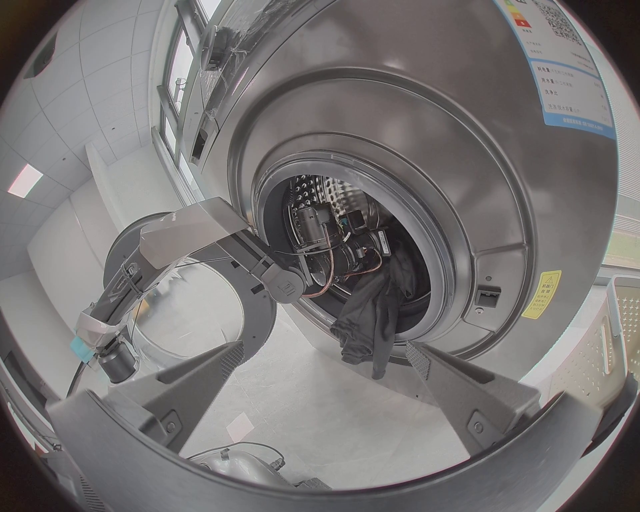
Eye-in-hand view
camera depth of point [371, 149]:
4.5 inches
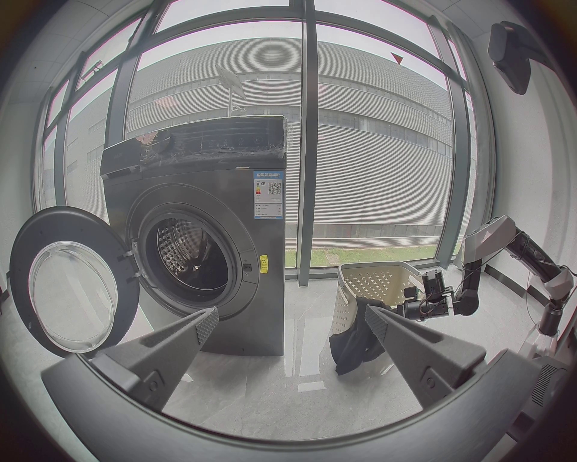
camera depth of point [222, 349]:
20.5 inches
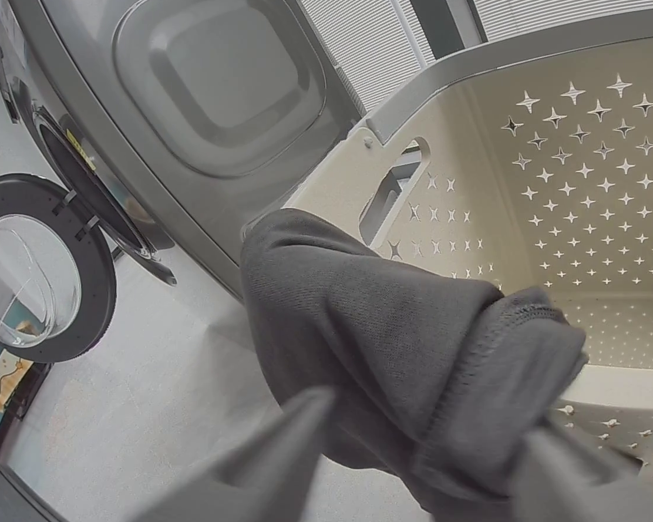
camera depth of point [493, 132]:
9.3 inches
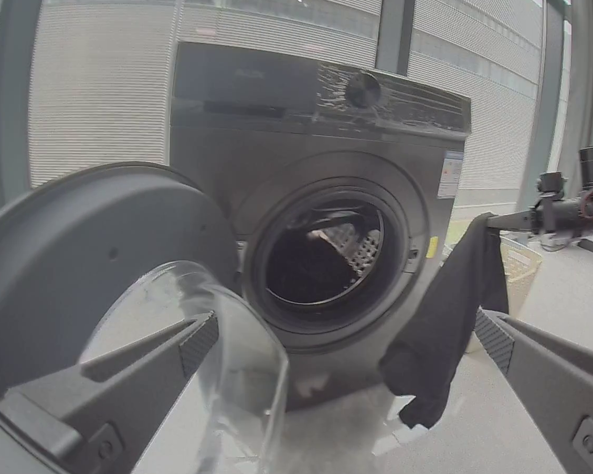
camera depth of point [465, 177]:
55.1 inches
